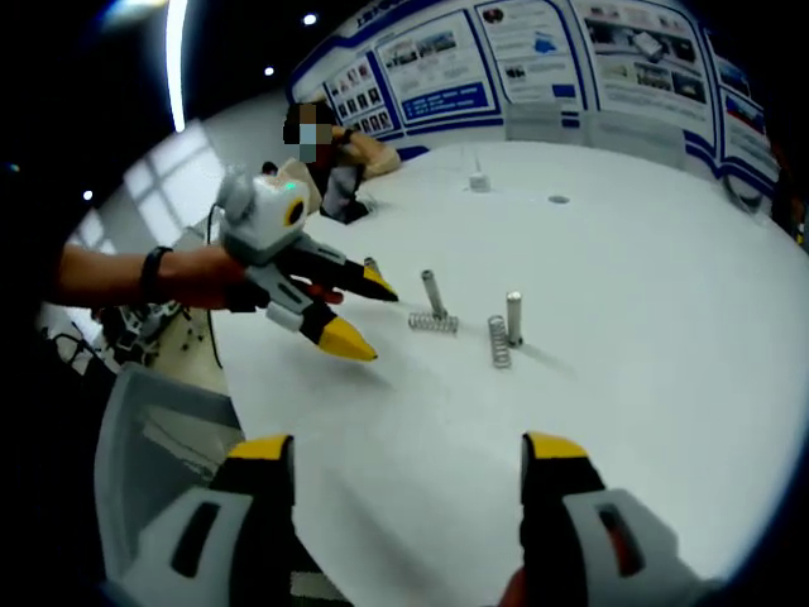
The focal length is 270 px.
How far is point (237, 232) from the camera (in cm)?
17.6
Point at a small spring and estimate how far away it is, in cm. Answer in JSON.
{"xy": [422, 321], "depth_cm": 28.3}
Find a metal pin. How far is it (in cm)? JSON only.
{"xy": [512, 300], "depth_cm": 19.3}
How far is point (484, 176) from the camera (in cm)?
47.4
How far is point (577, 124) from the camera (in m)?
1.287
